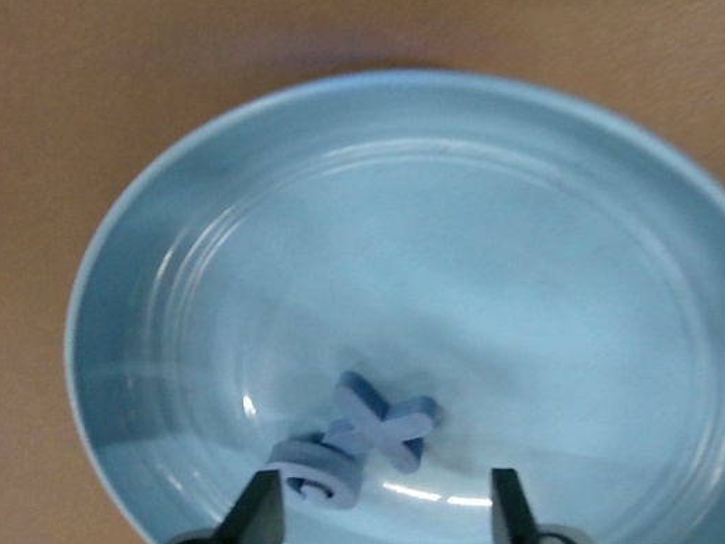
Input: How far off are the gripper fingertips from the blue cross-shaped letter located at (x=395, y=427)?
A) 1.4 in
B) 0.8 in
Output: B)
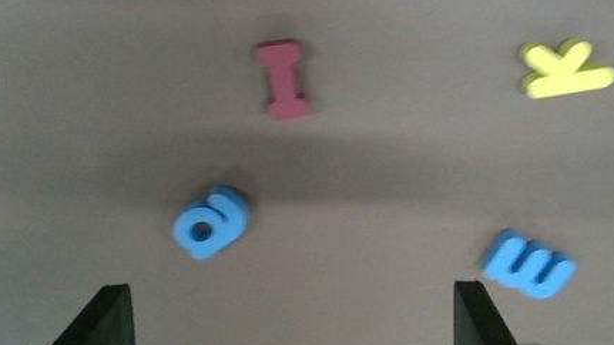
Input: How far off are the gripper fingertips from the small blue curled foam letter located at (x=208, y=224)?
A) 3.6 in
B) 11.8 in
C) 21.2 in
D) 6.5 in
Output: A)
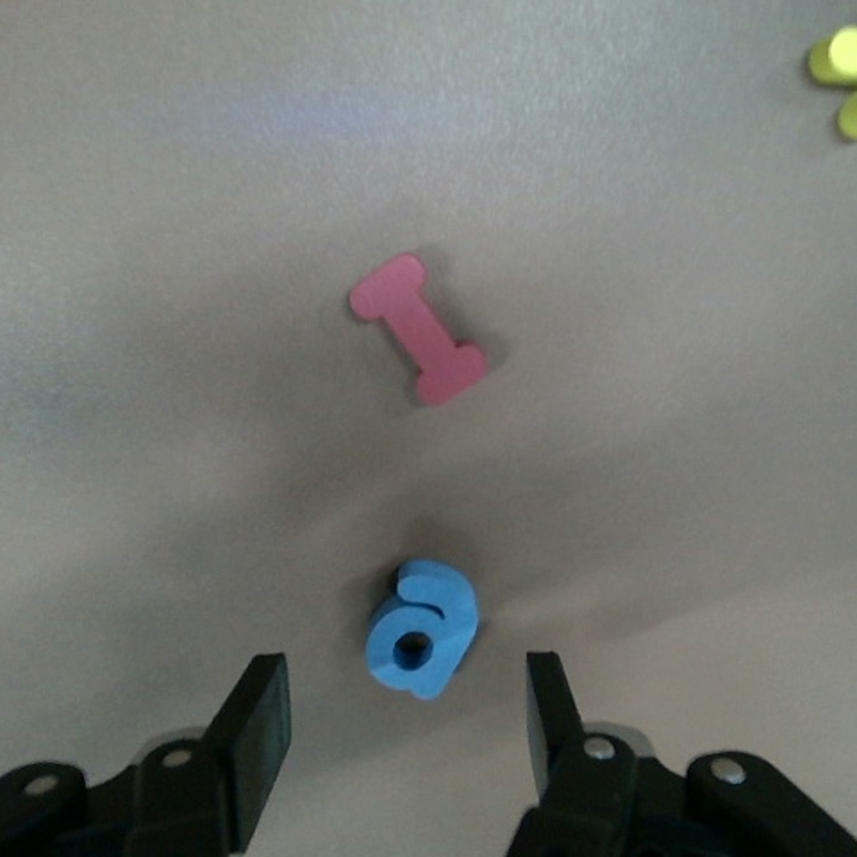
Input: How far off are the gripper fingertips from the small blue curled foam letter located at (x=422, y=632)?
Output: 0.5 in
